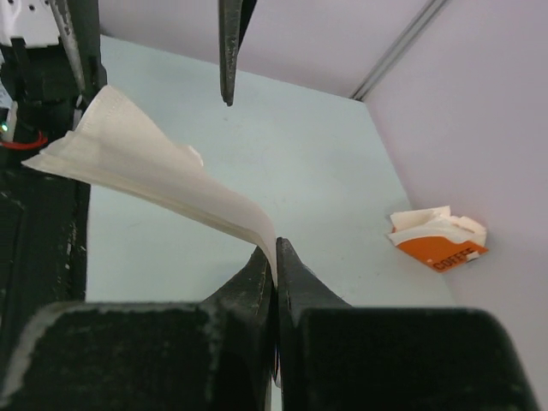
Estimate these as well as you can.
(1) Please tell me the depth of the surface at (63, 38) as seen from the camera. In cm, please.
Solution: 12.8 cm.
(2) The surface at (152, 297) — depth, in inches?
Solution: 17.7 in.
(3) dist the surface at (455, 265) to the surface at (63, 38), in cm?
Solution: 77.4 cm.
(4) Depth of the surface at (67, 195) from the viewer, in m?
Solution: 0.463 m.
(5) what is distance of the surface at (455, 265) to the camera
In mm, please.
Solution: 716 mm.
